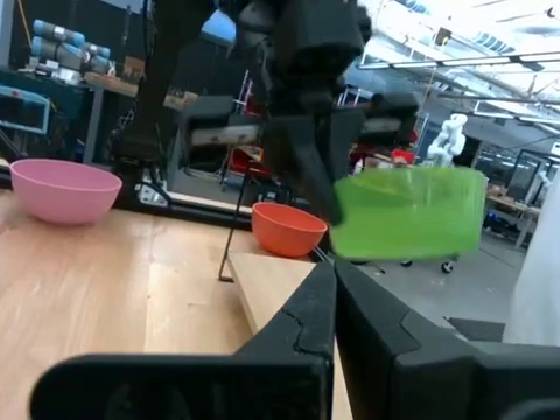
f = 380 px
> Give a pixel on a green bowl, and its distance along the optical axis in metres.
(408, 210), 0.19 m
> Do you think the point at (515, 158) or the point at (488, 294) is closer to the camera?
the point at (488, 294)
